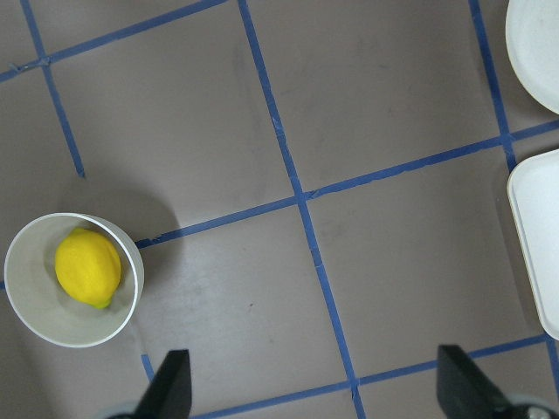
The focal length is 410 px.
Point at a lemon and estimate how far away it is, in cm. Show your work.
Location: (88, 266)
Endpoints: (72, 297), (104, 235)
Apparent span = √((104 - 72)² + (297 - 235)²) = 70 px
Physical span ≈ 7.5 cm
Distance from the camera = focal length · physical span / apparent span = 410 · 7.5 / 70 = 43.9 cm
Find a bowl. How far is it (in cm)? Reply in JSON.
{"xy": [35, 319], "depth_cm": 45.2}
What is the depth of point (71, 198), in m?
0.491
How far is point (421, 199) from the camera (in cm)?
46.1
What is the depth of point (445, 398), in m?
0.138
